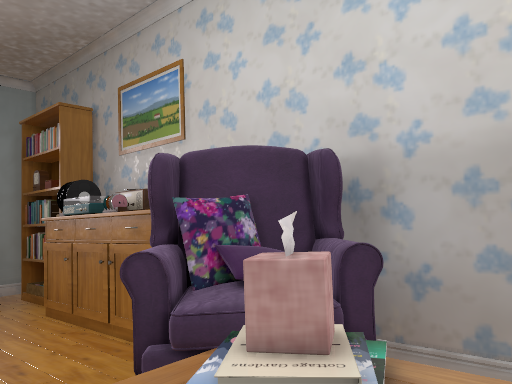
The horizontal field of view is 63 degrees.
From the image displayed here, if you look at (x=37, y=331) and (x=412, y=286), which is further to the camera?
(x=37, y=331)

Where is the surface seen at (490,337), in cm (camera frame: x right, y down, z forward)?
(95.0, 59.0, 168.7)

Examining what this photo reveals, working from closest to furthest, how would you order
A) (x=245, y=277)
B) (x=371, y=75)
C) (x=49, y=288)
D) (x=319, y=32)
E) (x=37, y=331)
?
(x=245, y=277), (x=371, y=75), (x=319, y=32), (x=37, y=331), (x=49, y=288)

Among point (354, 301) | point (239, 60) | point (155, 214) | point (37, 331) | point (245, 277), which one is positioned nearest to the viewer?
point (245, 277)

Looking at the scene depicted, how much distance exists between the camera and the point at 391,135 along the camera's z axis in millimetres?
1989

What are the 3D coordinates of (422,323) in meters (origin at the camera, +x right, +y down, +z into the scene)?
(0.747, 0.590, 1.868)

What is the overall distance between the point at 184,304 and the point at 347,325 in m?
0.557

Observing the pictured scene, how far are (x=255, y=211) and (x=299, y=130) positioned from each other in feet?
2.136

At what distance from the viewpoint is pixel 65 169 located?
370.5cm

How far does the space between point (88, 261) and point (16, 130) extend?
8.745 feet

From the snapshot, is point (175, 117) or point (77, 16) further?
point (77, 16)

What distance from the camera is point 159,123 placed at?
3.235 metres

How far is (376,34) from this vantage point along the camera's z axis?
2.054 metres

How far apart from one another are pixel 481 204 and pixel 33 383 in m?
2.139

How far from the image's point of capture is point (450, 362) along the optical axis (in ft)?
5.805

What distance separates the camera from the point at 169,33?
125.66 inches

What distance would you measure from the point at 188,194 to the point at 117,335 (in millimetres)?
1264

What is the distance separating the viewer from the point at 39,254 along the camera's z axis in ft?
13.190

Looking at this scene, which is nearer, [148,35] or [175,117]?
[175,117]

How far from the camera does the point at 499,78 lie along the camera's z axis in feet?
5.548

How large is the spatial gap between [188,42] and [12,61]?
2307 millimetres

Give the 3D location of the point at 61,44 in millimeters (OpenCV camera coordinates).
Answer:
(-1805, -1369, 3863)

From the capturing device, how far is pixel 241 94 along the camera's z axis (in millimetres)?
2661
